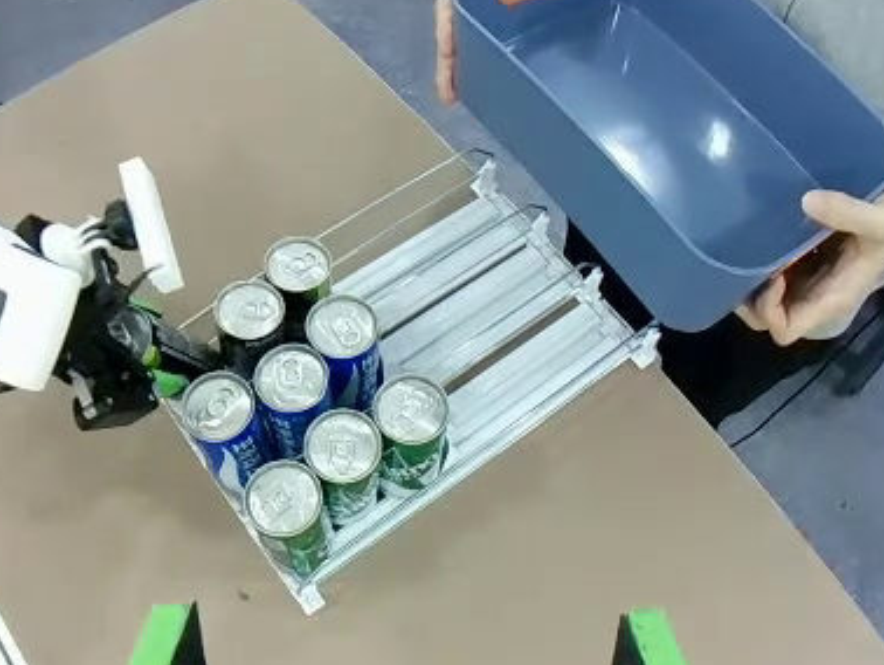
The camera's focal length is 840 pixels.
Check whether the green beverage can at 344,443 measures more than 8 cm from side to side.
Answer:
no
